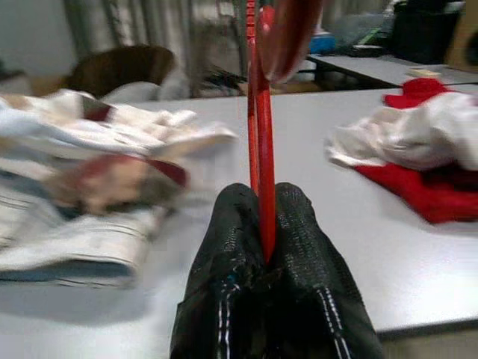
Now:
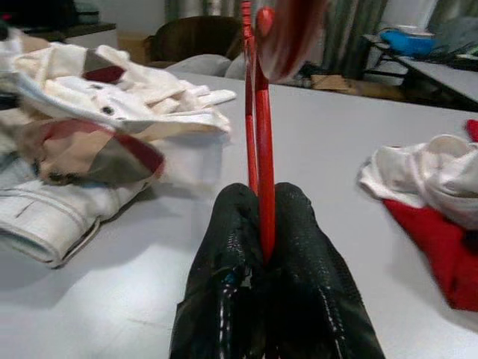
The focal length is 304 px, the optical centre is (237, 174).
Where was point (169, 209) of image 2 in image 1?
[197, 216]
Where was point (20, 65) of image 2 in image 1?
[44, 118]
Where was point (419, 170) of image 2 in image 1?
[372, 138]
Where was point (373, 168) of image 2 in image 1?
[337, 145]
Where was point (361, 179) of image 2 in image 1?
[331, 156]
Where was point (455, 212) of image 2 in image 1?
[409, 161]
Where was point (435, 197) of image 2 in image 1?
[392, 154]
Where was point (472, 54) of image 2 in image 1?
[364, 44]
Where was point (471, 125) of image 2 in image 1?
[388, 98]
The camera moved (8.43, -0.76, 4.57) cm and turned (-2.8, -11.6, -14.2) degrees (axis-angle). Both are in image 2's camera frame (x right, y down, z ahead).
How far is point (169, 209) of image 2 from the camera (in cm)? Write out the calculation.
Match in image 1: (197, 216)
Lens distortion: small
Without the rotation = (197, 216) rotated by (2.8, 11.6, 14.2) degrees = (251, 197)
Shift in x = 251 - 169 = 82 px
Pixels from centre = 251 - 237 = 14 px
Depth = (focal length · move right - pixels from centre · move ahead) / shift = (304 · 8.43 - 14 · 4.57) / 82 = (2562.72 - 63.98) / 82 = 2498.74 / 82 = 30.5 cm
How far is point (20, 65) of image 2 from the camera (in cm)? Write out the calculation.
Match in image 1: (44, 118)
Lens distortion: small
Without the rotation = (44, 118) rotated by (2.8, 11.6, 14.2) degrees = (138, 74)
Shift in x = 138 - 20 = 118 px
Pixels from centre = 138 - 237 = -99 px
Depth = (focal length · move right - pixels from centre · move ahead) / shift = (304 · 8.43 - (-99) · 4.57) / 118 = (2562.72 - (-452.43)) / 118 = 3015.15 / 118 = 25.6 cm
